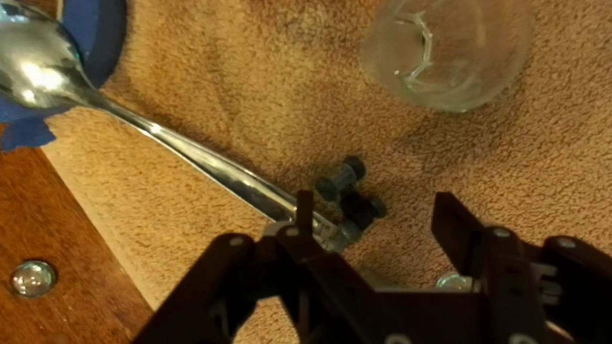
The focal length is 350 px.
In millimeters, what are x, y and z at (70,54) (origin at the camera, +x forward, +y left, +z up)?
(140, 95, 48)

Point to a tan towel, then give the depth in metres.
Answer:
[229, 96], 0.172 metres

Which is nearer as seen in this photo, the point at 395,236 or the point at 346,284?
the point at 346,284

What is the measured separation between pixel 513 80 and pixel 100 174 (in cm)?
21.6

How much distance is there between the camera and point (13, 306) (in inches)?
7.46

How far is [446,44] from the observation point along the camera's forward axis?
0.17 m

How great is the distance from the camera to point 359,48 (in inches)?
6.77

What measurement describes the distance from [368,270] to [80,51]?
0.566 feet

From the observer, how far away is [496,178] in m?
0.19

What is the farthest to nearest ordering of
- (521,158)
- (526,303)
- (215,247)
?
(521,158) > (215,247) > (526,303)

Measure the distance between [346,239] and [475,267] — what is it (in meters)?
0.07

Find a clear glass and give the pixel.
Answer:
(449, 53)

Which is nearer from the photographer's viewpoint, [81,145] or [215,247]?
[215,247]

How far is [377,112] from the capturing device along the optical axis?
7.05 inches

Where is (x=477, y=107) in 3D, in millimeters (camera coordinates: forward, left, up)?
(184, -88, 34)

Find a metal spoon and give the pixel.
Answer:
(193,153)

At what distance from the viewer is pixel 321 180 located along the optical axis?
0.18m

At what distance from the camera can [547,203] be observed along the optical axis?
0.651 ft

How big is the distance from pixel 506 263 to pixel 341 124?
10.2 centimetres

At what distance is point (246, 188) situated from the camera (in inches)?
6.96
